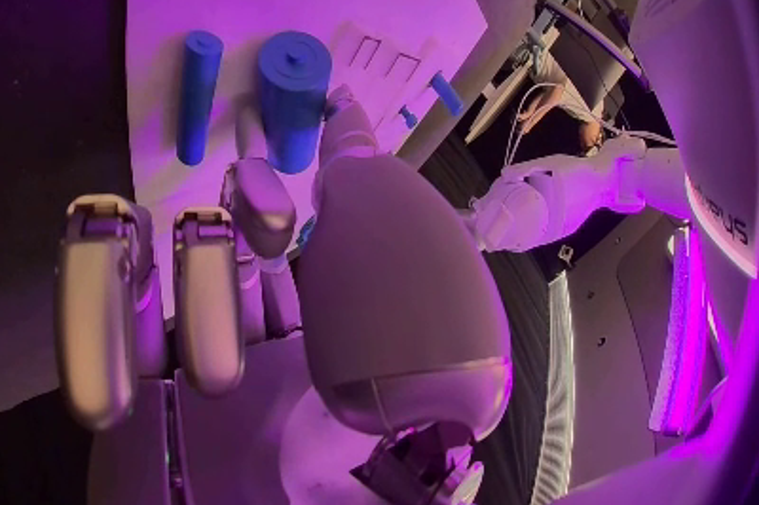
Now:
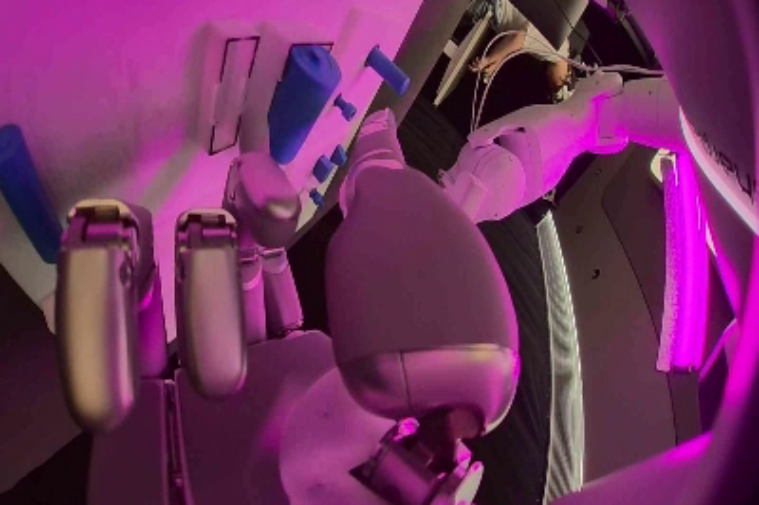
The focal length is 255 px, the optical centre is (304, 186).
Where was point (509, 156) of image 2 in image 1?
[535, 194]
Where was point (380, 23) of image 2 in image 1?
[445, 53]
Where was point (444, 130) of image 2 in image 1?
[472, 169]
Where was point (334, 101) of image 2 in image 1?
[398, 111]
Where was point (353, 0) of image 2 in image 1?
[432, 29]
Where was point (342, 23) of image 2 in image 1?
[421, 46]
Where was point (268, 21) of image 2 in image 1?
[379, 30]
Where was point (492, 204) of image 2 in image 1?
[515, 235]
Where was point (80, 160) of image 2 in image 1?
[231, 87]
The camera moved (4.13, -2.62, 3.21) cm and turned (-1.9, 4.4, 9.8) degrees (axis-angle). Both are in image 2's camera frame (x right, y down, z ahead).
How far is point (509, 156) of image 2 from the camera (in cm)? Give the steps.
Match in image 1: (535, 194)
Lens distortion: too large to triangulate
Depth: about 28.0 cm
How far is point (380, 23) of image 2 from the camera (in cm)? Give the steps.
Match in image 1: (445, 53)
Lens distortion: too large to triangulate
Depth: about 21.3 cm
